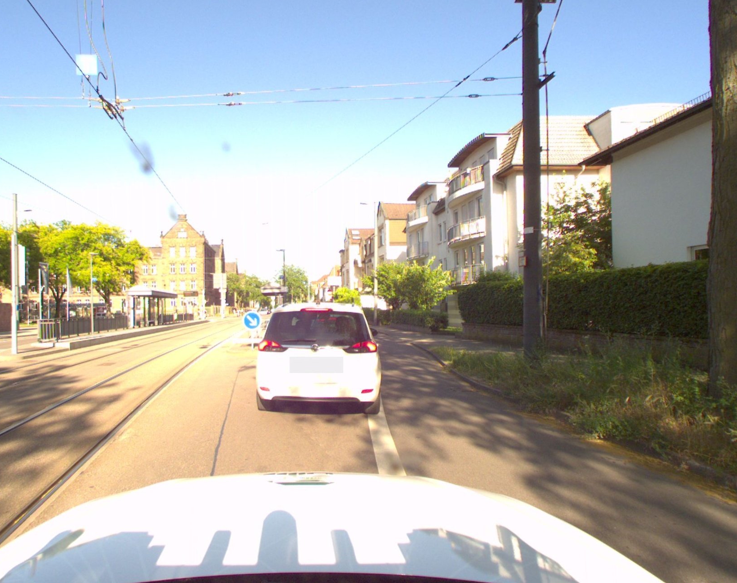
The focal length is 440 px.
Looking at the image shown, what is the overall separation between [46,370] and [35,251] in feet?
159

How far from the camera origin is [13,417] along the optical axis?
18.2 ft

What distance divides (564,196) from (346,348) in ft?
62.9

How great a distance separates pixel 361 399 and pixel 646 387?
3.46 meters

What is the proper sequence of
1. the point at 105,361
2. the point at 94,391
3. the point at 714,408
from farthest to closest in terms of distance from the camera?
1. the point at 105,361
2. the point at 94,391
3. the point at 714,408

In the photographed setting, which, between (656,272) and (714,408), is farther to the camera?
(656,272)

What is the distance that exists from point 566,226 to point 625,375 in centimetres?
1581

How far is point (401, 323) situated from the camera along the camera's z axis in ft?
95.3

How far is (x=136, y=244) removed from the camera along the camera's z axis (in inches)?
2071

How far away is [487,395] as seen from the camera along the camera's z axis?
8.20 m

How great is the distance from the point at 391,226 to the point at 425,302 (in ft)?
73.0

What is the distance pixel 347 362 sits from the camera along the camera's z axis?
5900 millimetres

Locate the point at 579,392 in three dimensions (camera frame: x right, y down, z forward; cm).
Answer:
(268, 132, 630)

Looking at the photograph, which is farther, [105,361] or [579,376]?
[105,361]

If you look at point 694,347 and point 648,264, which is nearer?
point 694,347

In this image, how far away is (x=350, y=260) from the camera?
68.0m

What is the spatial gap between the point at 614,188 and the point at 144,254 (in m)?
52.5

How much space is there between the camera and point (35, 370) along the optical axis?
1018 cm

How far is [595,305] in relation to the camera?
12.3 metres

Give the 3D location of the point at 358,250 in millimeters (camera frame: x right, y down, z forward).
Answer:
(-2093, -6153, 67920)

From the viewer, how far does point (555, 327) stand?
14101mm

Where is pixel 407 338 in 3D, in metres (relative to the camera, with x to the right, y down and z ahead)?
(1.75, 2.27, 22.19)

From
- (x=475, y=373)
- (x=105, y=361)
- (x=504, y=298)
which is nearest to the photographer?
(x=475, y=373)
